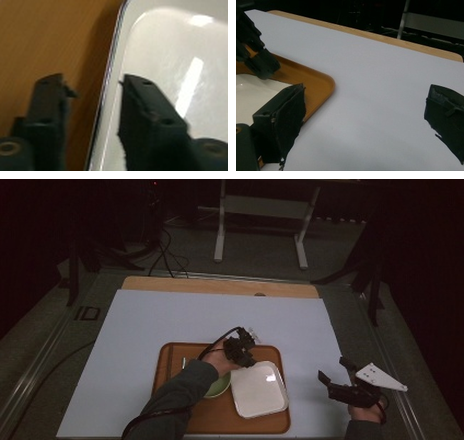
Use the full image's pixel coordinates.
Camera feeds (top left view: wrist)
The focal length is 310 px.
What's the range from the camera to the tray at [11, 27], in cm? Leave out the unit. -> 13.6
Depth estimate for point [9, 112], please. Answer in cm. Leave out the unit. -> 12.7
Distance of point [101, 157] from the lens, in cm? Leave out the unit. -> 13.2
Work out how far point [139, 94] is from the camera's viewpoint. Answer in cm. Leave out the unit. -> 9.0
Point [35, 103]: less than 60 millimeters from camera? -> nope
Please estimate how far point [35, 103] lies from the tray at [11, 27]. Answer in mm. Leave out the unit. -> 68
